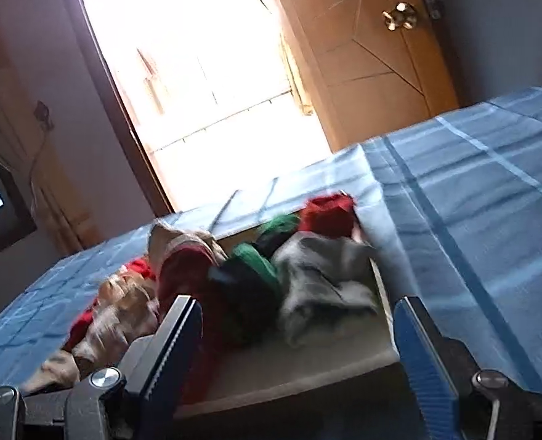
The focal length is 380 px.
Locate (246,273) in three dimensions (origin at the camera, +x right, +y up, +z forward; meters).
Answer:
(-0.018, -0.039, 0.272)

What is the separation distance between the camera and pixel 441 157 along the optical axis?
17.54 inches

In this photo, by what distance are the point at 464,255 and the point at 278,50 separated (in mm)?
2352

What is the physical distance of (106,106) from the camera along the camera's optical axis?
1336mm

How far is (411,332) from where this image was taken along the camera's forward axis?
0.100 meters

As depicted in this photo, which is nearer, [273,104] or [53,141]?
[53,141]

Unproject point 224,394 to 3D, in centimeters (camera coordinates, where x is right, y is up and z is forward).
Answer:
(-3.2, -11.5, 23.1)

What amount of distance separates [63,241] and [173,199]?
0.521 metres

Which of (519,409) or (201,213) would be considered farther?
(201,213)

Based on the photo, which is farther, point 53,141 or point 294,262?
point 53,141

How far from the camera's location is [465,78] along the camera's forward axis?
29.64 inches

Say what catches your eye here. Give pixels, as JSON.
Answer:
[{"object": "drawer", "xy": [309, 372]}]

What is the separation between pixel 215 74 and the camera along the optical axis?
228.3 cm

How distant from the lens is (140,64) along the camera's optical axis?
185.2 centimetres

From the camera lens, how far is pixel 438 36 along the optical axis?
71.0cm

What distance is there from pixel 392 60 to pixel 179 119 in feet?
5.143

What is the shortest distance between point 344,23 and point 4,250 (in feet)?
5.298

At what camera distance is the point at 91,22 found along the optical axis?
1.246 meters
